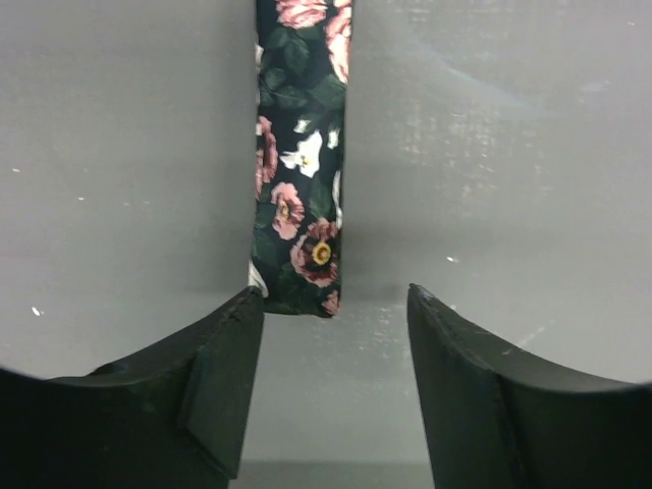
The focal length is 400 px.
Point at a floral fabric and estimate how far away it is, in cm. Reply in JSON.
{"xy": [304, 35], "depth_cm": 12.2}
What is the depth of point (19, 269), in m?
0.173
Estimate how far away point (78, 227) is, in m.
0.166
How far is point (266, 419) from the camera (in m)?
0.189
